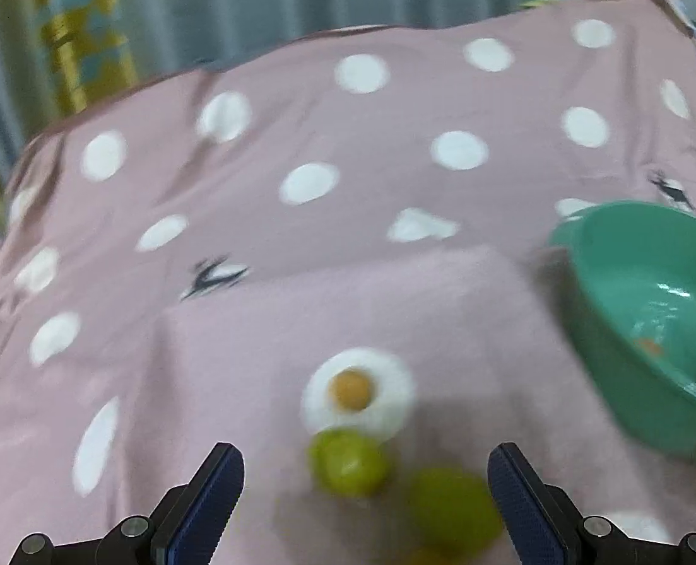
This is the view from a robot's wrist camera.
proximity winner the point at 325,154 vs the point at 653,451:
point at 653,451
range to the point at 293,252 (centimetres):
37.3
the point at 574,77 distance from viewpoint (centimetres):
46.2
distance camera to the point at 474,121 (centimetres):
48.9
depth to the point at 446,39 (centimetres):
50.8
